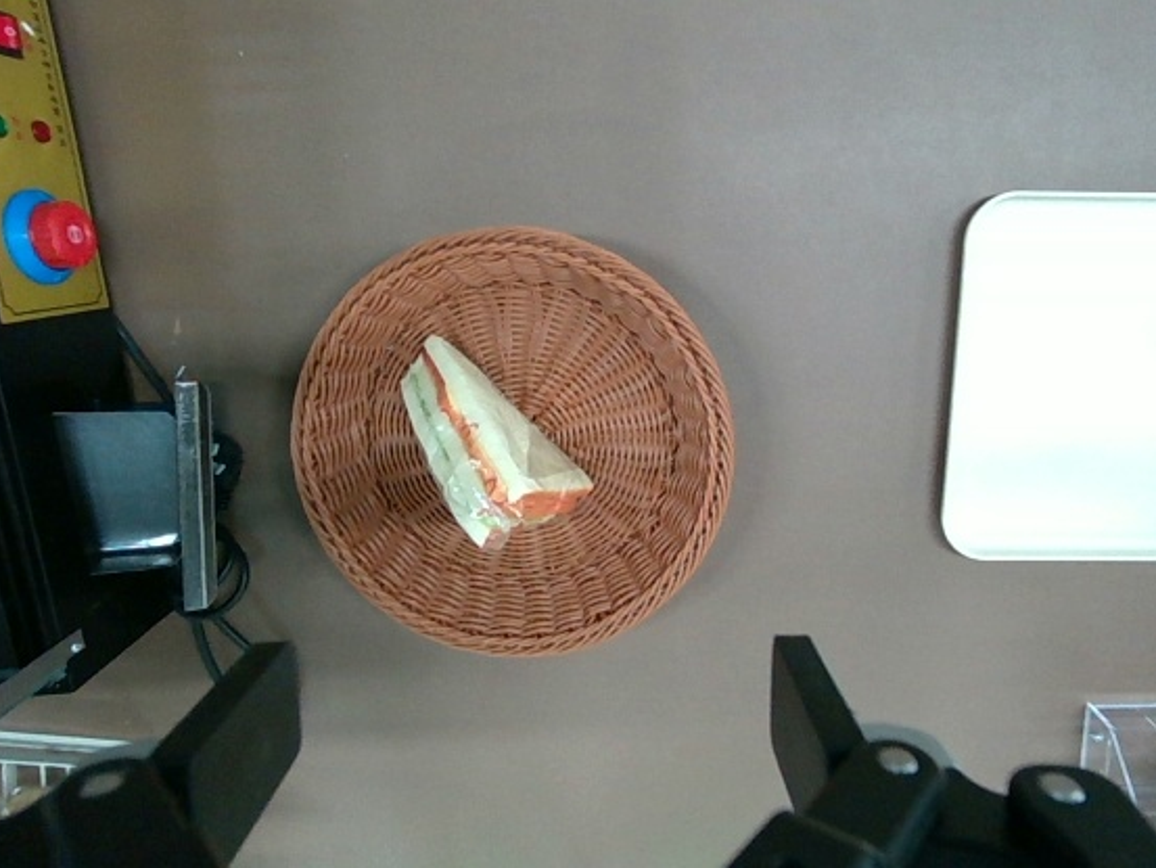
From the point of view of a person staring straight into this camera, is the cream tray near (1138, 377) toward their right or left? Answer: left
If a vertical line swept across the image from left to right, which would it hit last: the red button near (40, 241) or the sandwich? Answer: the sandwich
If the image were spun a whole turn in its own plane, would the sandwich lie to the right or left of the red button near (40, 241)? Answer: right
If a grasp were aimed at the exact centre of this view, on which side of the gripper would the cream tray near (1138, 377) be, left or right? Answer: right
